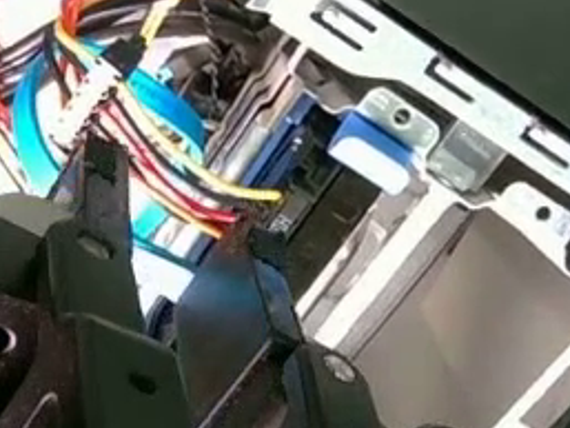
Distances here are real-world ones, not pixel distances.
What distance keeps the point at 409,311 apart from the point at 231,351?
0.720 feet

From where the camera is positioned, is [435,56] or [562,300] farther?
[562,300]

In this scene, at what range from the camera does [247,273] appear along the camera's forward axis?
144 millimetres

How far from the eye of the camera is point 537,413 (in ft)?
0.64

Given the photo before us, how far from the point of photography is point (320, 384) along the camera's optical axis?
0.12 meters

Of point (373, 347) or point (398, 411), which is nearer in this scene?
point (398, 411)

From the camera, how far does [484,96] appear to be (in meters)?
0.18

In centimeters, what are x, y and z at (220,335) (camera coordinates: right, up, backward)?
(-1.0, -1.9, -13.9)

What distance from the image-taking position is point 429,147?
0.19m

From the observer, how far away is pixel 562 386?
0.637 ft

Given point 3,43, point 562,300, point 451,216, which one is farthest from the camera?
point 451,216

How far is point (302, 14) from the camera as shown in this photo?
0.17 m

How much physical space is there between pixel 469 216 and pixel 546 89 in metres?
0.18

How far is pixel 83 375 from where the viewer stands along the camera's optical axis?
85 mm

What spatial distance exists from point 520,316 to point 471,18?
0.10 m

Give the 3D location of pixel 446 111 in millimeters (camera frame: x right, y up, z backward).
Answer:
(33, 21, -195)

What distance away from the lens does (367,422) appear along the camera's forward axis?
117mm

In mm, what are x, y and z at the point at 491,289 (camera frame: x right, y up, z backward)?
(61, -24, -282)

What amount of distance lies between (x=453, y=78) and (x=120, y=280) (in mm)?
90

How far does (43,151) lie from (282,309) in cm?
7.2

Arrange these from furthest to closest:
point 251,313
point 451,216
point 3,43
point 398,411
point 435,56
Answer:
1. point 451,216
2. point 3,43
3. point 398,411
4. point 435,56
5. point 251,313

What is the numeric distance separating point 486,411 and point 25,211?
0.460 ft

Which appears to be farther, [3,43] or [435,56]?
[3,43]
